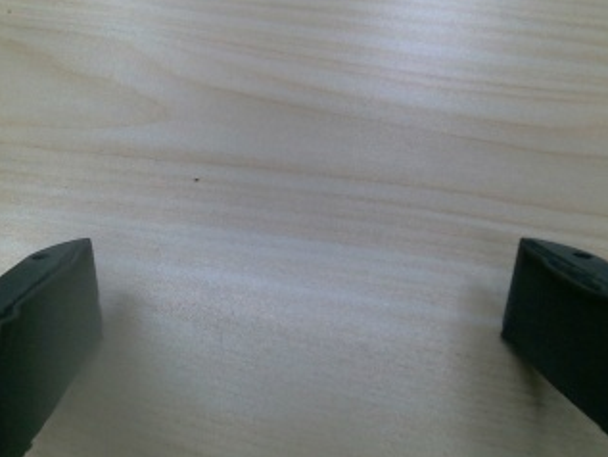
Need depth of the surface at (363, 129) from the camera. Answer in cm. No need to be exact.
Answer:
14
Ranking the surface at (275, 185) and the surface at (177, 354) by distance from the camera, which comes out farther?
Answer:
surface at (275, 185)
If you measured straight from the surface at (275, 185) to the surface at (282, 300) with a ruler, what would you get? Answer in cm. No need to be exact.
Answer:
4
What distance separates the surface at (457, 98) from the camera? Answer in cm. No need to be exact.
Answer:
14
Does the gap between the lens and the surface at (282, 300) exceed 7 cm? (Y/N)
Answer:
Y
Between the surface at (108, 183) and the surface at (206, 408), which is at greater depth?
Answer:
surface at (108, 183)
